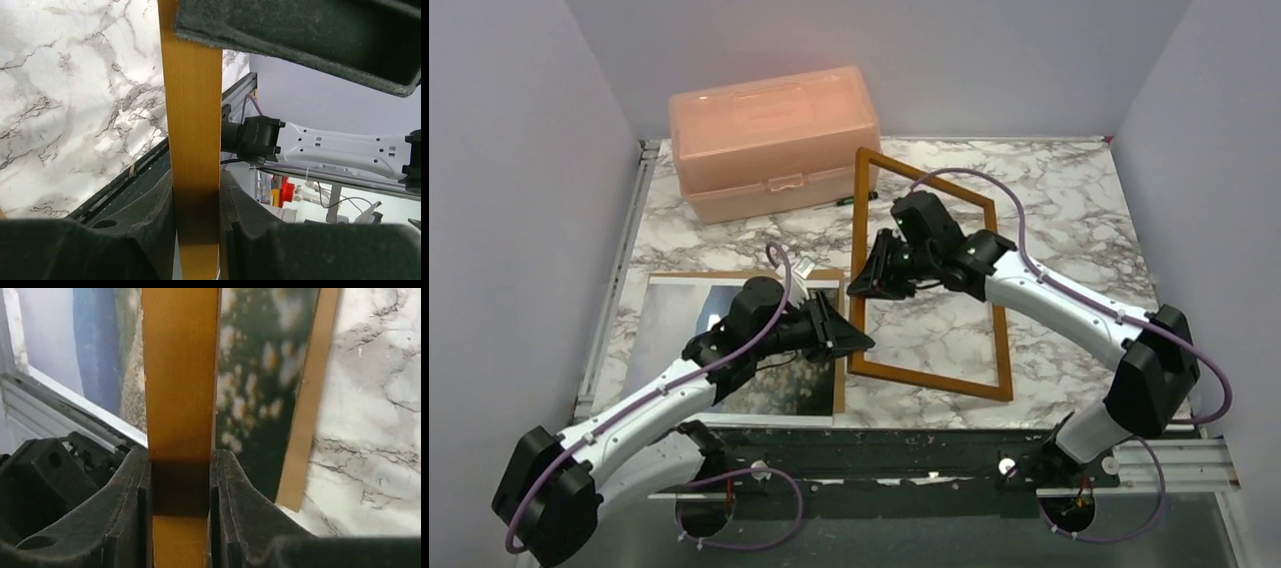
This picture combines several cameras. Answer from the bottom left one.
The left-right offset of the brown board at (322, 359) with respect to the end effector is 8.9 cm to the right.
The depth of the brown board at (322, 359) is 28.9 cm.
